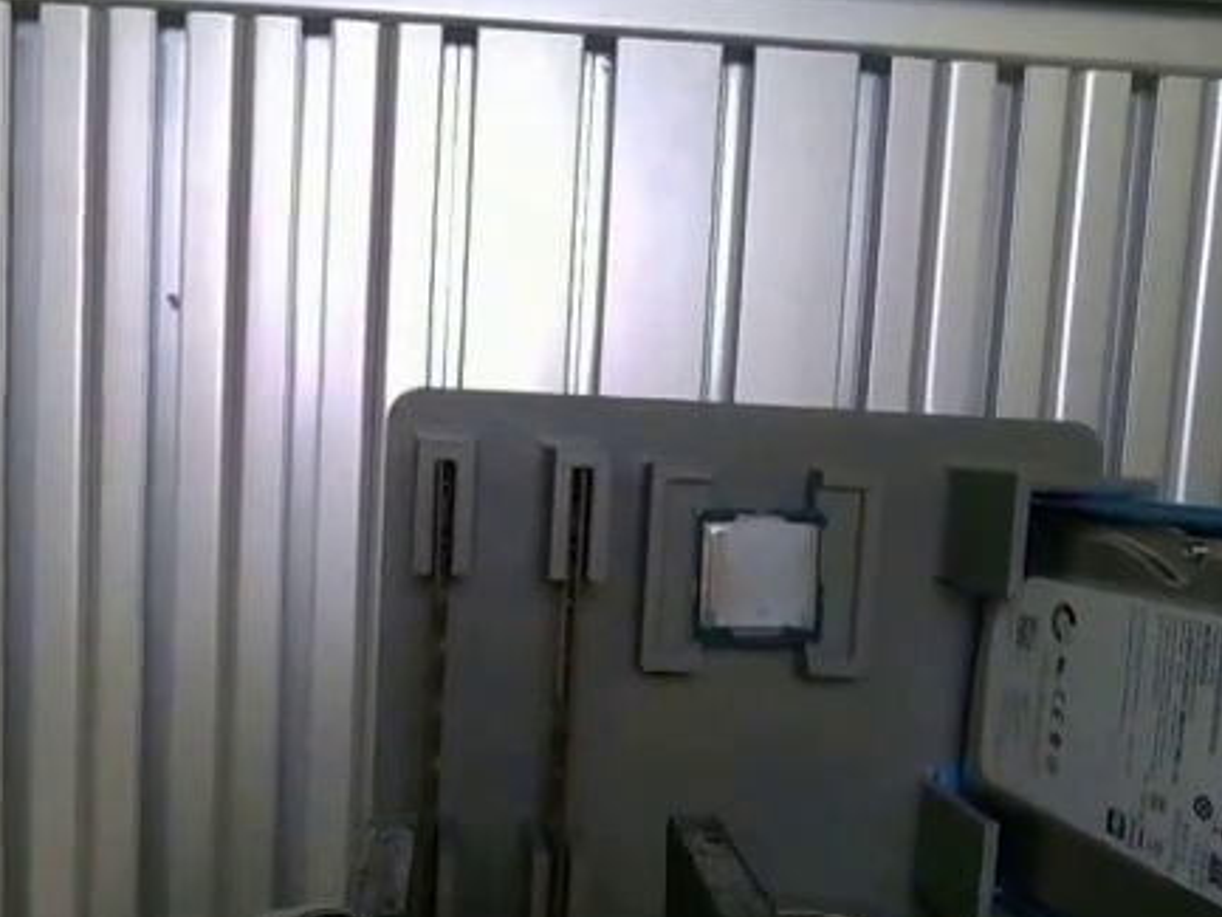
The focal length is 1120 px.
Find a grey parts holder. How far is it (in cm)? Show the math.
Position in the image: (811, 743)
Edges: (378, 720), (959, 750)
Span in pixels = √((959 - 378)² + (750 - 720)²) = 582 px
Physical span ≈ 16.9 cm
Depth = focal length × physical span / span in pixels = 1120 × 16.9 / 582 = 32.5 cm
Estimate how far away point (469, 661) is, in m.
0.316
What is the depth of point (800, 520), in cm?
30.6
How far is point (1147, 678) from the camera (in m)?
0.246
